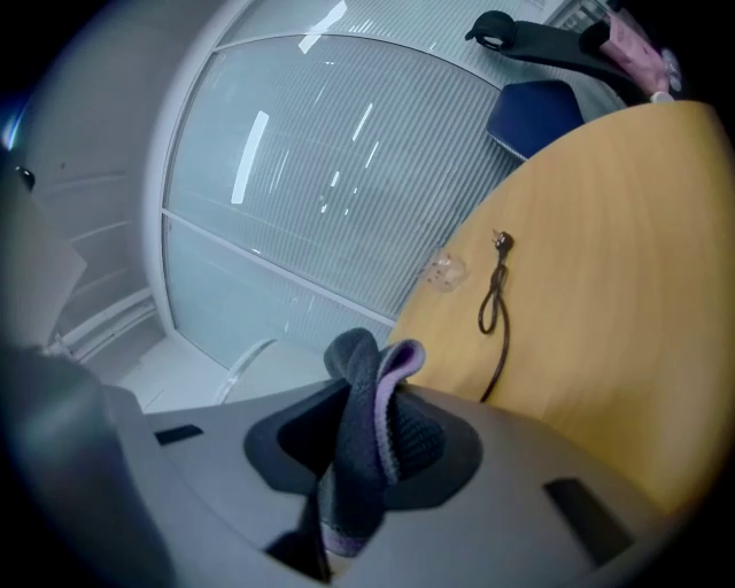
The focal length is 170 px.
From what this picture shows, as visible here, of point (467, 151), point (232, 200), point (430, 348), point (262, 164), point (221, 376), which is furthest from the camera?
point (221, 376)

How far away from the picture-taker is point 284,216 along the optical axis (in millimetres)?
643

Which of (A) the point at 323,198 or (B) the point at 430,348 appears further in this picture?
(A) the point at 323,198

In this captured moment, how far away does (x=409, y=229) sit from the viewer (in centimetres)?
61.3

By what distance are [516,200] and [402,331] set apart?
1.700 ft

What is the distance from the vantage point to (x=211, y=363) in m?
1.105

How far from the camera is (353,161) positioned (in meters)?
0.534

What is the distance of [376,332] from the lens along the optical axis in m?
0.799

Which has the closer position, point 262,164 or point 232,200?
point 262,164

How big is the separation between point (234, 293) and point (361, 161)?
35.51 inches

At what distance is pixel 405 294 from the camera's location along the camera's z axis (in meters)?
0.722

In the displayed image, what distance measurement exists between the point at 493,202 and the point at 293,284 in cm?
79.6

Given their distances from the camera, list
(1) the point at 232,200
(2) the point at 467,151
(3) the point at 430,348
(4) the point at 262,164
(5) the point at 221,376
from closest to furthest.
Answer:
(3) the point at 430,348
(2) the point at 467,151
(4) the point at 262,164
(1) the point at 232,200
(5) the point at 221,376

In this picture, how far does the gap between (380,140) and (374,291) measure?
0.578 metres

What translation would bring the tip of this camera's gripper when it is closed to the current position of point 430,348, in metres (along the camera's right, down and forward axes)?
(0.152, 0.078, 0.273)

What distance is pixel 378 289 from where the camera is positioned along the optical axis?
0.727 metres

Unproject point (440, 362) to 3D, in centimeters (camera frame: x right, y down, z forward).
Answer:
(14.4, 13.9, 31.4)

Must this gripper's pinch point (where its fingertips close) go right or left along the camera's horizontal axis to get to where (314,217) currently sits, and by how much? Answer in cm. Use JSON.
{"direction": "left", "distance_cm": 20.3}

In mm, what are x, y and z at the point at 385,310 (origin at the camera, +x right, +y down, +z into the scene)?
(78, 82, 761)

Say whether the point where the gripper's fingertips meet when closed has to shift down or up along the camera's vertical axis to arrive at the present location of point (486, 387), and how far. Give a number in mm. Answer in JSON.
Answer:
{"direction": "down", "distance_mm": 72}

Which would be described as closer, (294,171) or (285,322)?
(294,171)

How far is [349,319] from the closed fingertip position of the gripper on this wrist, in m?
0.691

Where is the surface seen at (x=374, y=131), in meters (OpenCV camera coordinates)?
(0.026, -0.565, 0.479)

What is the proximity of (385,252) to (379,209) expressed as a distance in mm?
161

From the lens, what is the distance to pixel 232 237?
0.699 m

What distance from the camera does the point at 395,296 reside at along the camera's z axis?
0.730 m

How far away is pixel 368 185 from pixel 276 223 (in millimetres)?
410
